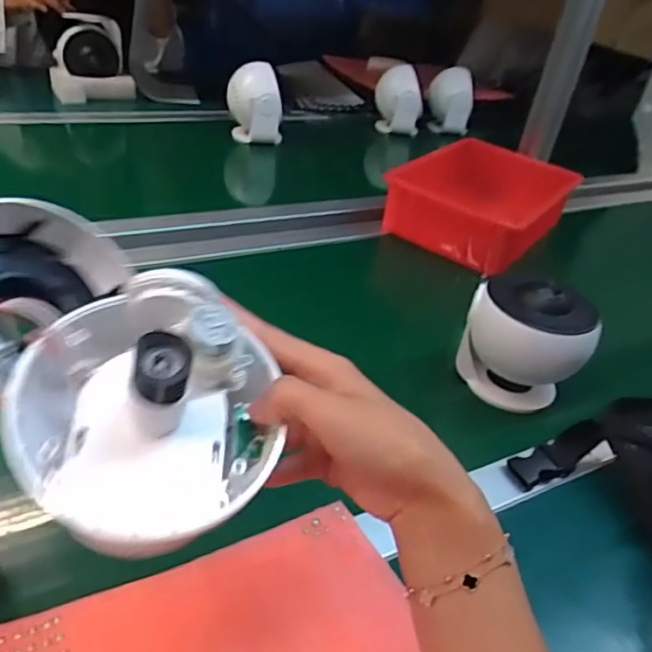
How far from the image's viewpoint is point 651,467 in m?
0.466

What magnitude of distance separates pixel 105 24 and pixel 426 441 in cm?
124.1

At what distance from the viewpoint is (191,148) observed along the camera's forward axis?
120.7 cm

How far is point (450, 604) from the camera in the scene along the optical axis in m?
0.269

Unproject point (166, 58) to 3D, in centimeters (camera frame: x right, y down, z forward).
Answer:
(-36.6, -61.5, 136.3)

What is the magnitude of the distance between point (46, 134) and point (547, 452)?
1.315m

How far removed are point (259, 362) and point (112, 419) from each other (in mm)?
74

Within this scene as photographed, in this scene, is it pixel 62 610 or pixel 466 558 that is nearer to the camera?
pixel 466 558

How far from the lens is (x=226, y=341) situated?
272 millimetres

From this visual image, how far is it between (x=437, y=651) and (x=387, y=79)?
123.0cm

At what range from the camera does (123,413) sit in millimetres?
266

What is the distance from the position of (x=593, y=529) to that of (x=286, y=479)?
0.289 m

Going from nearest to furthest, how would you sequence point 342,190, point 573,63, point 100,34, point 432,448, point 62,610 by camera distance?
point 432,448 → point 62,610 → point 573,63 → point 100,34 → point 342,190

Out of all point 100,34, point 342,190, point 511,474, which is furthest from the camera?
point 342,190

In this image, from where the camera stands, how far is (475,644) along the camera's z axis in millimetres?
267

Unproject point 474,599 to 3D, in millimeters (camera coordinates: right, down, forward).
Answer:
(66, 121, 263)

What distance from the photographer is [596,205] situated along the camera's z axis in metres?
1.450

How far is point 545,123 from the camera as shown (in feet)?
3.344

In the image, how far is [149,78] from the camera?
132.1 centimetres

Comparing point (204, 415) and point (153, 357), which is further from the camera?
point (204, 415)

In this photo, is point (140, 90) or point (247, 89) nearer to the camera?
point (247, 89)

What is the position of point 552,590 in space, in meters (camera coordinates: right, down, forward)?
(0.159, 0.185, 0.416)

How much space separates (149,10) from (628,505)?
52.54 inches
